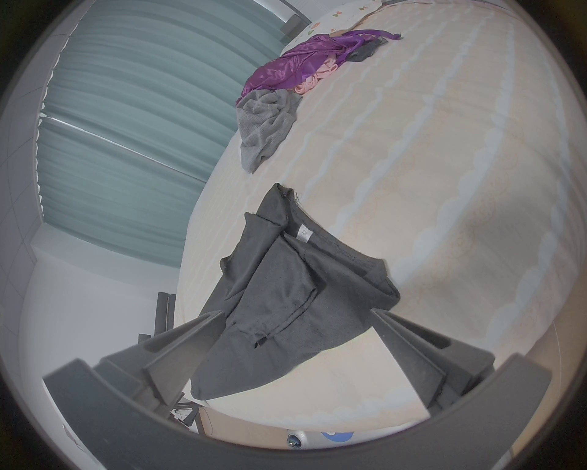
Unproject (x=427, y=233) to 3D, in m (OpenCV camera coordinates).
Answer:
(0.099, -0.001, 0.095)

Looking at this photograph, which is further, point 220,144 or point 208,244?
point 220,144

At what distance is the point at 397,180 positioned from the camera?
0.123m

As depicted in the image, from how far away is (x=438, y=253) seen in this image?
0.086 metres

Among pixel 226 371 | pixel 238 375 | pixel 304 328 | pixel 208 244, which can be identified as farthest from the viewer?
pixel 208 244

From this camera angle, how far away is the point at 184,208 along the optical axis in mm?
1631

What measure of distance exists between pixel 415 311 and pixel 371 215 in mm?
87

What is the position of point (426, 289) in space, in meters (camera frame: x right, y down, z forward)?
(0.092, 0.037, 0.086)

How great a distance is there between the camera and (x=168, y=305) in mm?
1797

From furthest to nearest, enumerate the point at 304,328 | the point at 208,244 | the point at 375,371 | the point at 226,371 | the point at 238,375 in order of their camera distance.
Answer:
the point at 208,244 → the point at 226,371 → the point at 238,375 → the point at 304,328 → the point at 375,371

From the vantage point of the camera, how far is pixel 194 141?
1.206 m

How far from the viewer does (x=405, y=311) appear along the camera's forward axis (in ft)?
0.301

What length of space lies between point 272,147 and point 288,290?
30.0cm

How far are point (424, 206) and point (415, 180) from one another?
26 millimetres

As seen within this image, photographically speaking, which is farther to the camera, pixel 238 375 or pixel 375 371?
pixel 238 375

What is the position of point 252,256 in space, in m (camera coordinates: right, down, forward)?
(-0.063, 0.033, 0.243)

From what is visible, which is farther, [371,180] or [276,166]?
[276,166]

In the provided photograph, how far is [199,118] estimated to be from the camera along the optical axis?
3.560 feet

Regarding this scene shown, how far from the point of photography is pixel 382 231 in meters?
0.123

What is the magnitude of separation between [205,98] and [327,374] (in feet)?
5.767

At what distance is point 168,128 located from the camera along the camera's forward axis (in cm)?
103.0

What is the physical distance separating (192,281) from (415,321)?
0.697 metres

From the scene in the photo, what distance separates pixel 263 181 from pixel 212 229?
304mm
